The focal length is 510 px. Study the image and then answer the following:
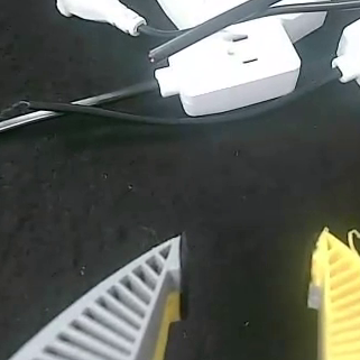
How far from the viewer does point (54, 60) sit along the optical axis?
0.222 metres

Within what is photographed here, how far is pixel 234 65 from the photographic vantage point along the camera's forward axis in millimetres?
198

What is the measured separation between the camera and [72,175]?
0.644 ft

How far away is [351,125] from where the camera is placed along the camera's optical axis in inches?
8.11

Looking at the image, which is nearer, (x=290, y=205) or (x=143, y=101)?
(x=290, y=205)

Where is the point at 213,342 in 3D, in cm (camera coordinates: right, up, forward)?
(1.1, -5.3, 16.7)

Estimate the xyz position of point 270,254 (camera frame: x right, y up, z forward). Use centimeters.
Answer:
(3.2, -2.7, 18.1)

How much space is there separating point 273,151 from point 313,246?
42mm

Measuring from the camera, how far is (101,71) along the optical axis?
0.219m

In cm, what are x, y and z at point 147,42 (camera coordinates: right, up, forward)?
(-1.4, 6.1, 22.7)

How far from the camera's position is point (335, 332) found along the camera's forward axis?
0.100 m

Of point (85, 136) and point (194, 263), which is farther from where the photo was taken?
point (85, 136)

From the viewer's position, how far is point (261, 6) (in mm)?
187

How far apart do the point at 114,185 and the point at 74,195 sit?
0.048 feet

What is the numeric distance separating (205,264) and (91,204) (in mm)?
47

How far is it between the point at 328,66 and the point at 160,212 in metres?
0.101

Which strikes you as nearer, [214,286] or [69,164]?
[214,286]

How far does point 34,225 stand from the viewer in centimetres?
18.7

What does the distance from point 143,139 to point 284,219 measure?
6.3 centimetres

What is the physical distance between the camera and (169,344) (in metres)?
0.167

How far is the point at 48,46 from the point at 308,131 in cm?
11.6
